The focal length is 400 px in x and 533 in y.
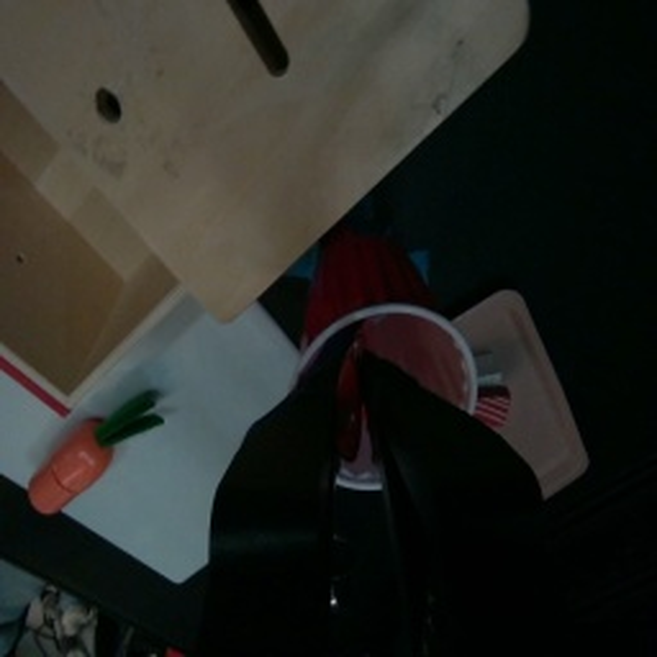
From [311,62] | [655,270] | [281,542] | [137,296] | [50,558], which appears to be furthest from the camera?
[50,558]

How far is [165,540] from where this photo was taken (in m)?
0.43

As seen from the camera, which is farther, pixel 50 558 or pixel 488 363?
pixel 50 558

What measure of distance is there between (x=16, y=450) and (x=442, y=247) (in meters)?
0.40

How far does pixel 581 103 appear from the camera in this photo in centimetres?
26.9

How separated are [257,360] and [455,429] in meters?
0.26

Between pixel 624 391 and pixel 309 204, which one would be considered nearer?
pixel 309 204

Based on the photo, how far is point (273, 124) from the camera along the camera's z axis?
14.7cm

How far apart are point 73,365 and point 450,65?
0.22 m

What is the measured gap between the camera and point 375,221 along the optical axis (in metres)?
0.30

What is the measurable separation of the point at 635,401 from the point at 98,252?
46.9cm

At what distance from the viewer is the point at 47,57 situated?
13.5 cm

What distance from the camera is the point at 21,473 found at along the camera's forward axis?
382 mm

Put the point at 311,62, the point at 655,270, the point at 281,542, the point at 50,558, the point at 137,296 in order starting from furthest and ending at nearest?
the point at 50,558, the point at 655,270, the point at 137,296, the point at 311,62, the point at 281,542

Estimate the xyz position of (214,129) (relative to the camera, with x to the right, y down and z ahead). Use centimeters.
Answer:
(-4.2, -5.5, 14.7)

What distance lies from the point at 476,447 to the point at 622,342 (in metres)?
0.35

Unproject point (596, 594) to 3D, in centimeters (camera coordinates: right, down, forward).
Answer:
(32.9, 24.3, 48.8)

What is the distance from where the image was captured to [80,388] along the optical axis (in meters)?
0.22

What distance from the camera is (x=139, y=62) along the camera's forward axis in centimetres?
13.6

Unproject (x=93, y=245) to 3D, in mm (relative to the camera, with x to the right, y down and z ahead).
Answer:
(-159, -43, 272)

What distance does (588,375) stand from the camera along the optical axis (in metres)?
0.36

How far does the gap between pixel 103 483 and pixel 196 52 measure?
36.0 centimetres

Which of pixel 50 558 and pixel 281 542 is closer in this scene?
pixel 281 542
